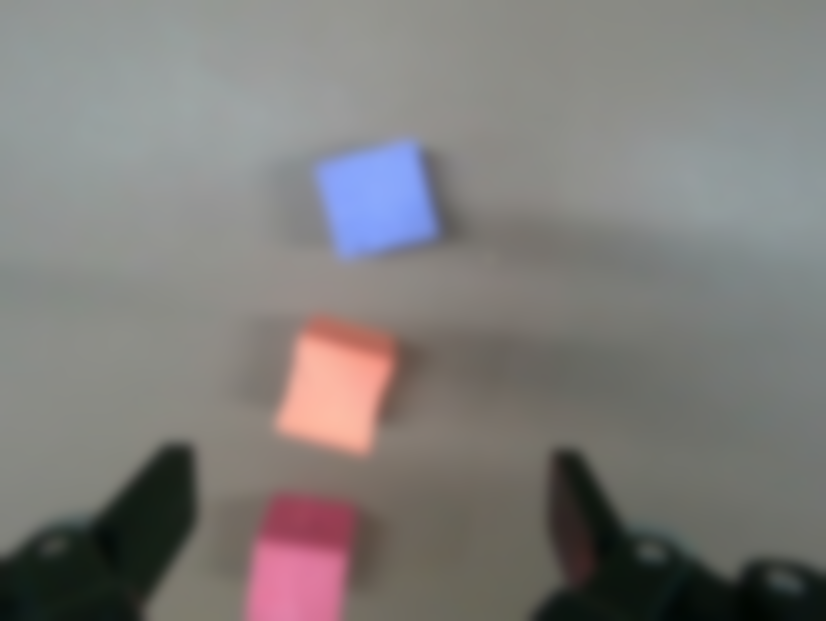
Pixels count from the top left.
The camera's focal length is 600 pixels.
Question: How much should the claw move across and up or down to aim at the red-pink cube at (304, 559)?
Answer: Slide 5.8 cm to the left and 15.0 cm down.

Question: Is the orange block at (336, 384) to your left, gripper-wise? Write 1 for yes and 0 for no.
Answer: 1

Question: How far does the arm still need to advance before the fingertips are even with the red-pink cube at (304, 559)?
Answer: Estimated 20.3 cm.

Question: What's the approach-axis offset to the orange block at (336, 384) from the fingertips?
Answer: Something like 20.1 cm.

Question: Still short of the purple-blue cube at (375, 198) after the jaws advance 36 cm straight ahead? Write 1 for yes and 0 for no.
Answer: 0

